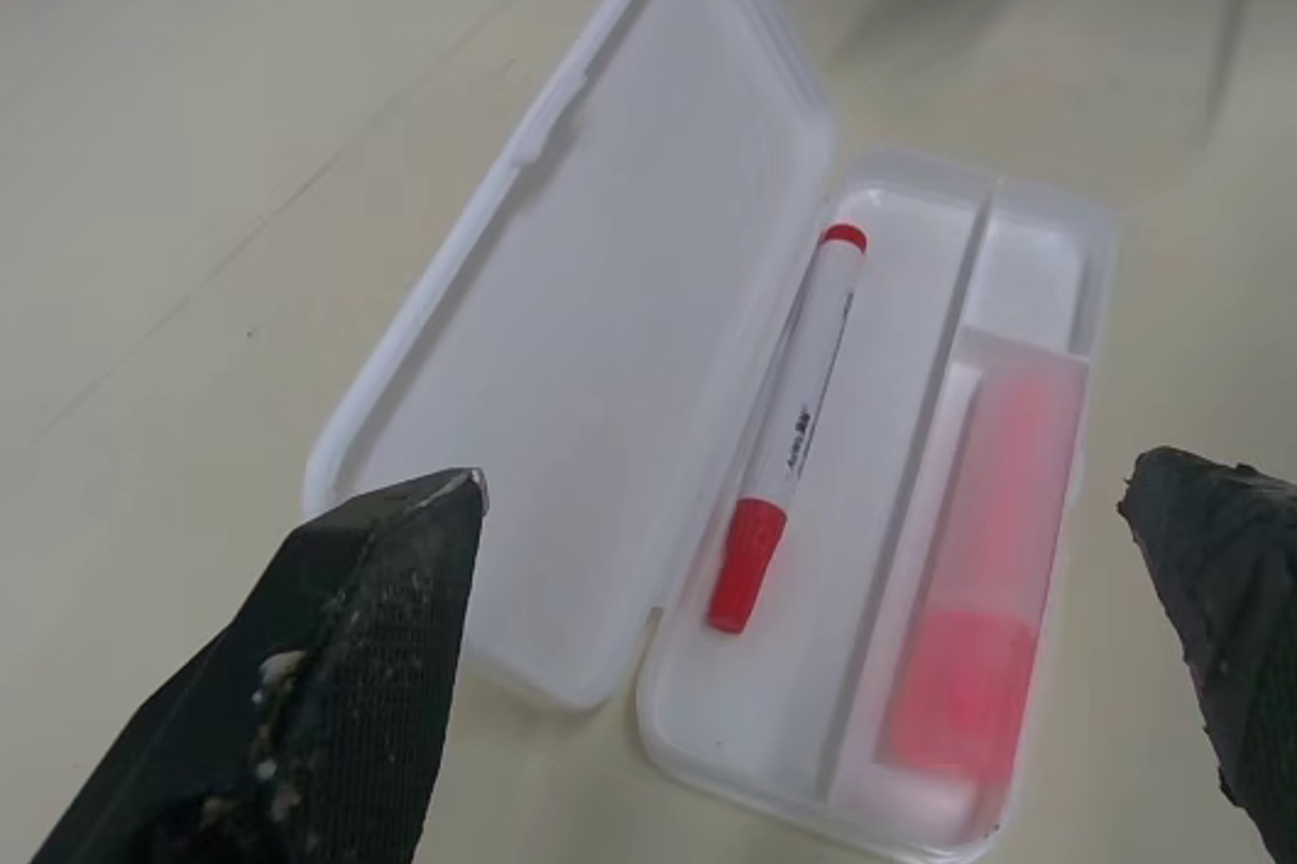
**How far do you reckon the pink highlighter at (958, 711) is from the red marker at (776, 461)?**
Roughly 3.0 in

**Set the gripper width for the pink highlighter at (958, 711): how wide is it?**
Roughly 1.1 in

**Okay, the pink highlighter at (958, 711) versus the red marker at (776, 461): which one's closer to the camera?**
The pink highlighter

